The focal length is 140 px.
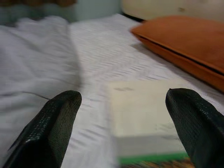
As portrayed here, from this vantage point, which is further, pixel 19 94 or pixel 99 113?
pixel 99 113

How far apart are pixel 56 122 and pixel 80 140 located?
0.637ft

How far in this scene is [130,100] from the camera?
0.31 m

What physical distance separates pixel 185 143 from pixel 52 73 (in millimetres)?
327

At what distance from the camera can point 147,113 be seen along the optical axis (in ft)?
0.92

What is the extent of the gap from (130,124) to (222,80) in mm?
216

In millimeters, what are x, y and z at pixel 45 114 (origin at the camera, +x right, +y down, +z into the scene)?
(-32, 15, 65)

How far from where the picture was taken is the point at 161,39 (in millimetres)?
414

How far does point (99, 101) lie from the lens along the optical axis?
0.31m

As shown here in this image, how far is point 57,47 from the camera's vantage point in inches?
19.61

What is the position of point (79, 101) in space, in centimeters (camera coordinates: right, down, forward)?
(-2.5, 1.3, 10.5)

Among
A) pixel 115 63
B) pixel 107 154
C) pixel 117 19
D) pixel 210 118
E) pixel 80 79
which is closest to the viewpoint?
pixel 210 118

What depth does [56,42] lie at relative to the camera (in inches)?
21.17

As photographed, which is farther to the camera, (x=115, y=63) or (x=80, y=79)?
(x=115, y=63)

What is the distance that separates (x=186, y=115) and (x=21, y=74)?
1.362 feet

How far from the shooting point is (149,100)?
0.31m

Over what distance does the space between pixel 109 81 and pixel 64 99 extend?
0.29m

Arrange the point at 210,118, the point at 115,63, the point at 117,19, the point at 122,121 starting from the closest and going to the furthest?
the point at 210,118, the point at 122,121, the point at 115,63, the point at 117,19

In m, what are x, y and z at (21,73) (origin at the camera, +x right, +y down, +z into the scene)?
(-0.247, -0.027, 0.377)

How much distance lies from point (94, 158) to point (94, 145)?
20 millimetres

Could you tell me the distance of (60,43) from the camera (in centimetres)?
53.2

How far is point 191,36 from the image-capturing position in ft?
1.17

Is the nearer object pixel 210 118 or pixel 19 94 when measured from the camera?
pixel 210 118
